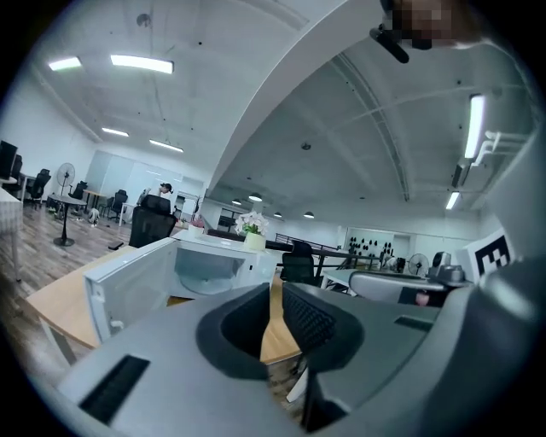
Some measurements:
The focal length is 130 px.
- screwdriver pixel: Not in view
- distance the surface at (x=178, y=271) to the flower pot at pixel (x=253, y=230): 43 centimetres
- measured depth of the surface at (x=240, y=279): 52 centimetres
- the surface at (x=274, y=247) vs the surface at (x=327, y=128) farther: The surface at (x=327, y=128)
